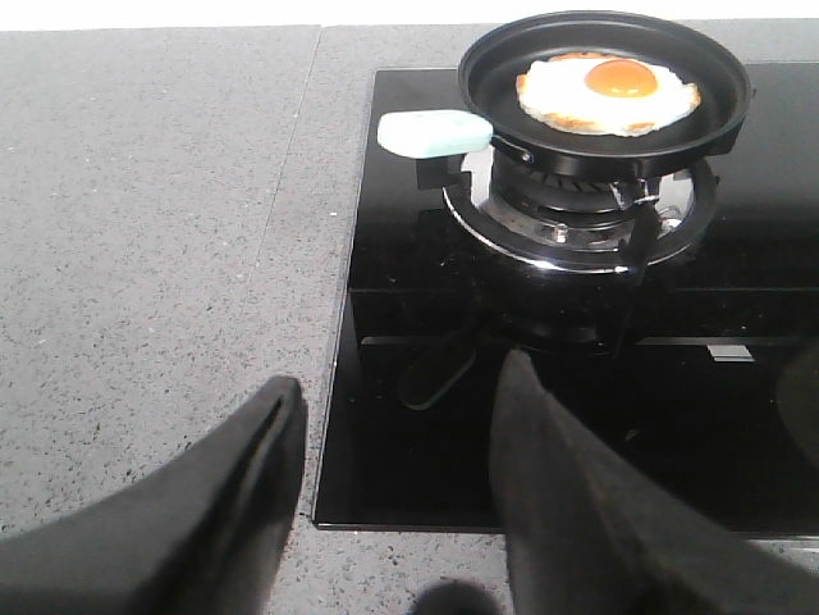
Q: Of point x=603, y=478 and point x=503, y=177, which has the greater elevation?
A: point x=603, y=478
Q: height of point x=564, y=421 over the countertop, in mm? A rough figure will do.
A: 185
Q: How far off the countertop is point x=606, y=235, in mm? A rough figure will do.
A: 16
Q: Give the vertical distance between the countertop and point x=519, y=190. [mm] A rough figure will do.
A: 29
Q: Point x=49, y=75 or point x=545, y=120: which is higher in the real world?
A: point x=545, y=120
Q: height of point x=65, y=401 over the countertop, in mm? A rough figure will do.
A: 0
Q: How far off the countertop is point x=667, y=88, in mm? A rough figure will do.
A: 76
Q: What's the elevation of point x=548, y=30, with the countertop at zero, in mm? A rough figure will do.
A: 85
